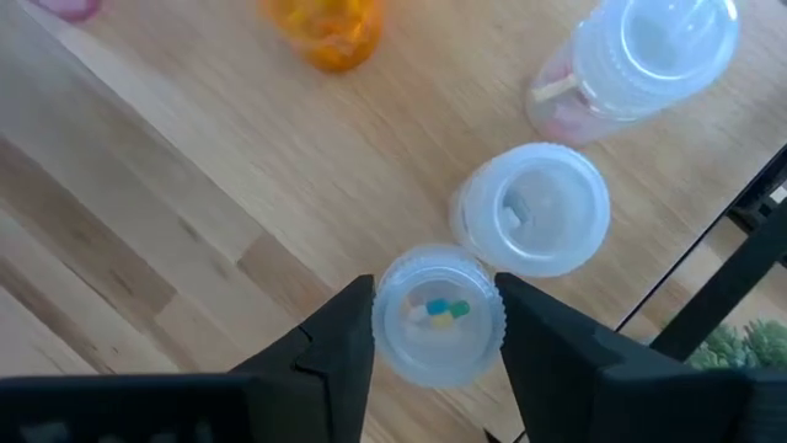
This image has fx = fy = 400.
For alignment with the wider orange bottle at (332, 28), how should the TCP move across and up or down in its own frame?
3.4 centimetres left, 7.0 centimetres up
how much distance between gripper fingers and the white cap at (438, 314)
1.2 centimetres
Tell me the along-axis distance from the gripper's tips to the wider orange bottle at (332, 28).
5.4 centimetres
